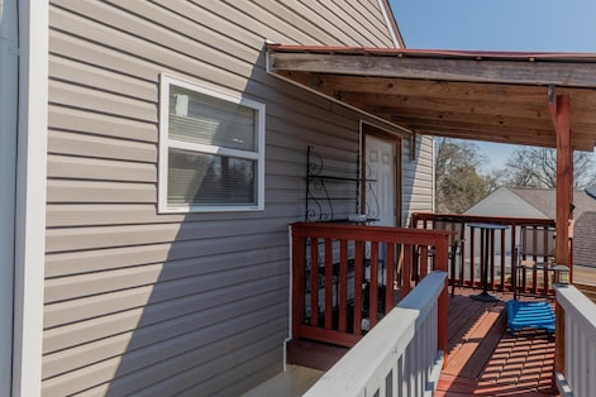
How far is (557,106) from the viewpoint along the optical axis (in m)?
2.95

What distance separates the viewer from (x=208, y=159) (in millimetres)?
3302

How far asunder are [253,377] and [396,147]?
4221 millimetres

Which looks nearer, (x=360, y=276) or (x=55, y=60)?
(x=55, y=60)

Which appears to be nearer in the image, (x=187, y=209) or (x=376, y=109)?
(x=187, y=209)

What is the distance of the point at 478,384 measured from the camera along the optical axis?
3.01 meters

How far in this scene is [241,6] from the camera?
3.69 metres

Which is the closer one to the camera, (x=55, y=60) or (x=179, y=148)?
(x=55, y=60)

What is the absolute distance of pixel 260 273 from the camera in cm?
374

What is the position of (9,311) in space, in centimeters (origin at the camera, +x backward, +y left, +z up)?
(-216, 139, -55)

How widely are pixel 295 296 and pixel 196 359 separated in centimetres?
121

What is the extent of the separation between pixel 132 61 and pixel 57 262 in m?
1.28

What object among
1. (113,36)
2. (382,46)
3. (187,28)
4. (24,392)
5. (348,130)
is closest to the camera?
(24,392)

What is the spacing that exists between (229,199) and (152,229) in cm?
79

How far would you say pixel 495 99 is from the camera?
3497mm

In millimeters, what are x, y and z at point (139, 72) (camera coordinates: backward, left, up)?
(-2821, 980, 780)

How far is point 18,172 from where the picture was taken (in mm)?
2220

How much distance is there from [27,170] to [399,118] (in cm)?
480

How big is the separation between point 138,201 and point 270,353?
1882mm

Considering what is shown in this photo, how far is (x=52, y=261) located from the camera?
2305 mm

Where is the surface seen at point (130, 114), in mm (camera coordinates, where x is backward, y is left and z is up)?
(-2742, 1011, 507)

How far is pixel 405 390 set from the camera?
76.5 inches

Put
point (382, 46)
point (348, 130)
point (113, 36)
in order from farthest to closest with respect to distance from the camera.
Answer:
1. point (382, 46)
2. point (348, 130)
3. point (113, 36)
